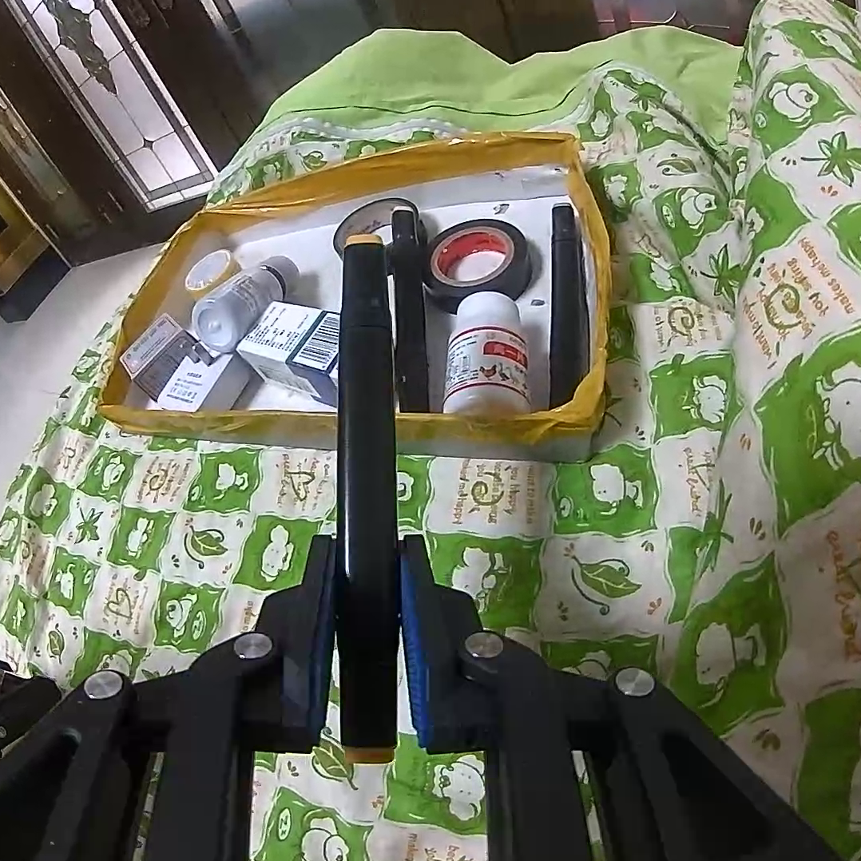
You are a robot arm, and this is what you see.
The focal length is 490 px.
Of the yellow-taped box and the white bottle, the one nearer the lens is the white bottle.
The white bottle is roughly 3 centimetres across.
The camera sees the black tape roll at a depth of 27 centimetres.
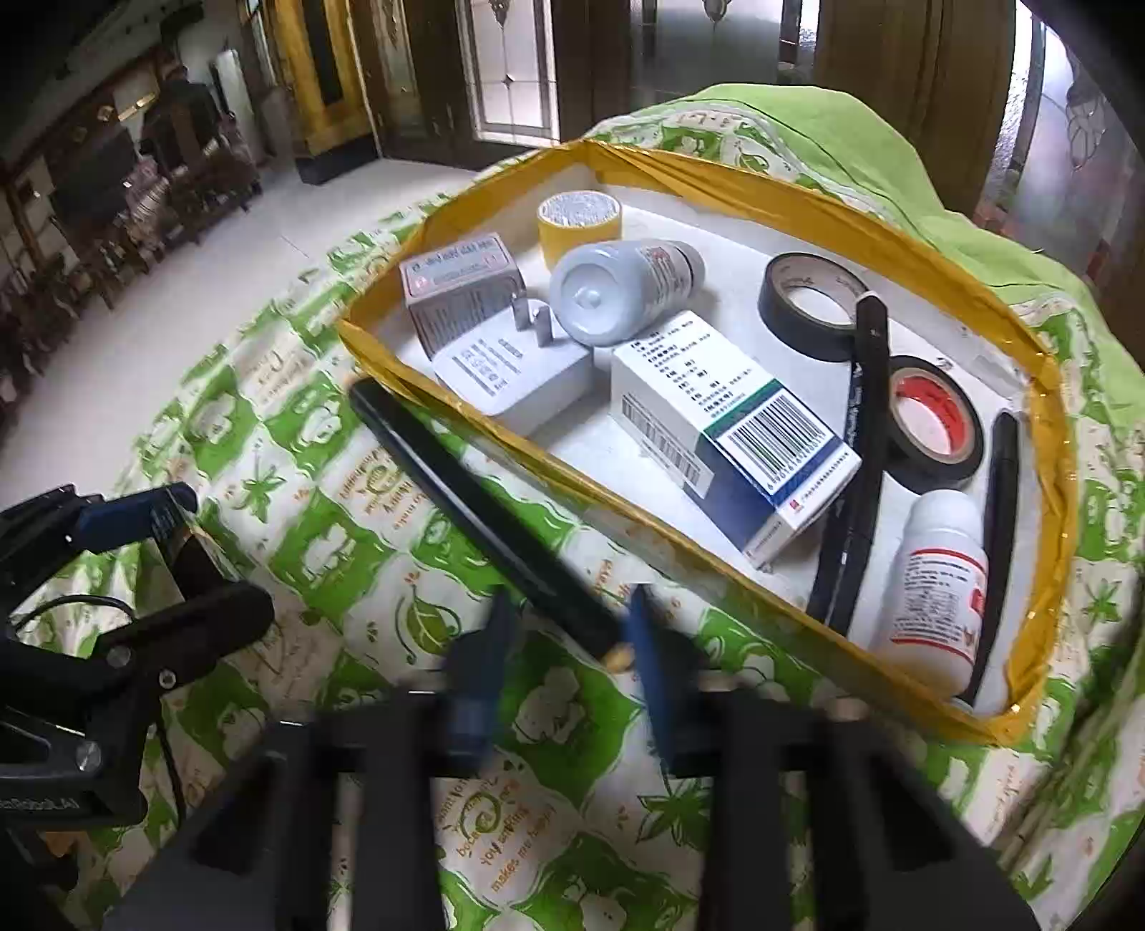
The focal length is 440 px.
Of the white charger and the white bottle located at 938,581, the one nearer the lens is the white bottle.
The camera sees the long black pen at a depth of 13 centimetres.
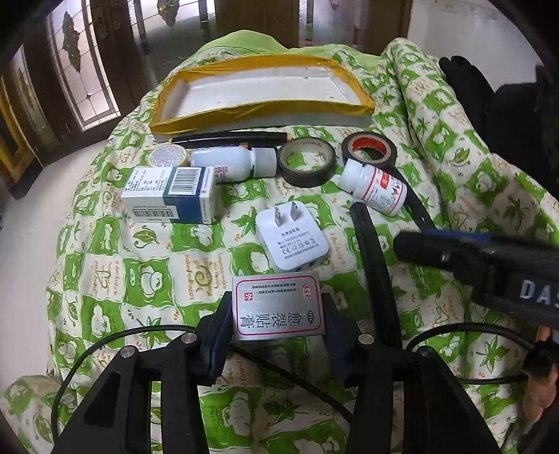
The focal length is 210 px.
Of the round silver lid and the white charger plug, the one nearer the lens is the white charger plug.
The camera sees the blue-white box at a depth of 14 centimetres.
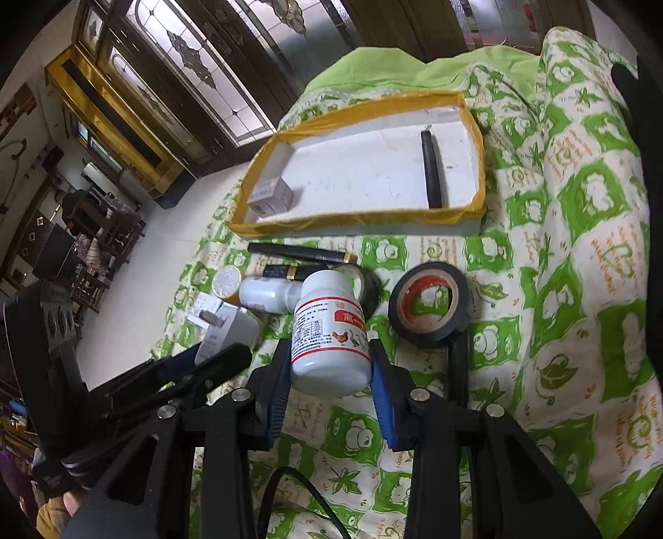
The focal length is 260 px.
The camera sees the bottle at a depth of 10 centimetres.
